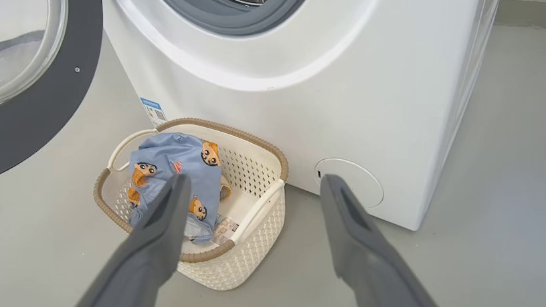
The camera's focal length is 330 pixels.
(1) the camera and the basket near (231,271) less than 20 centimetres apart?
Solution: no
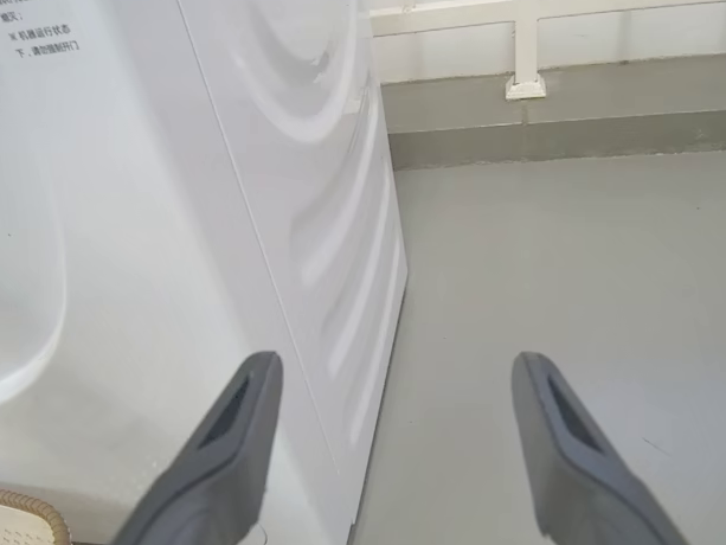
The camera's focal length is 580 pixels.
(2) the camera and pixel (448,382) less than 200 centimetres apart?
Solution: yes
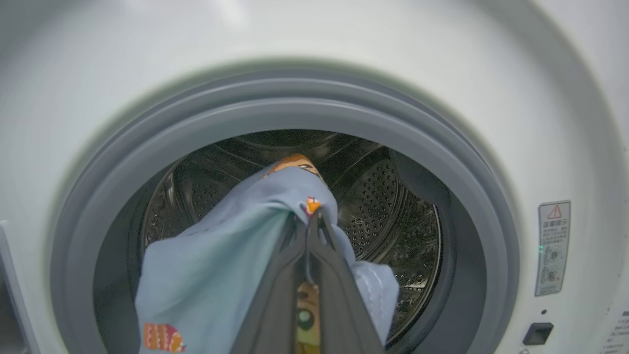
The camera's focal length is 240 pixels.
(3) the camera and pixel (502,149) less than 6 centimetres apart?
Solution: no
